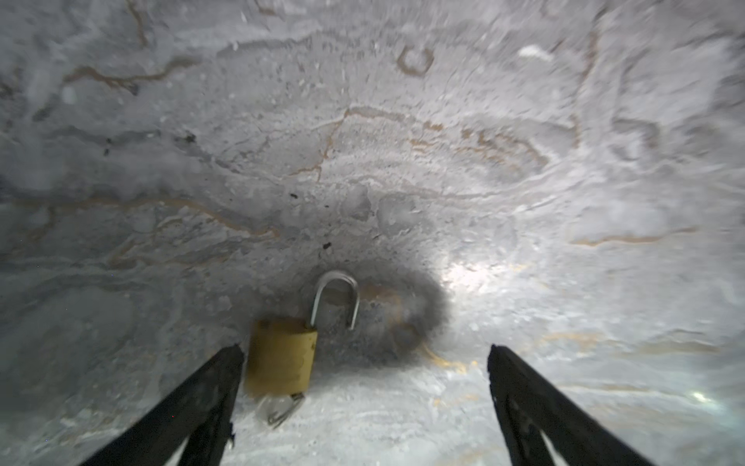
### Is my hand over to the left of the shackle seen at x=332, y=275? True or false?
False

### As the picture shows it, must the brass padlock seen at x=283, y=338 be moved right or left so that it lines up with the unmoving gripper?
right

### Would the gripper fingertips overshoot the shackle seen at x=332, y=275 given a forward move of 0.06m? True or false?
True

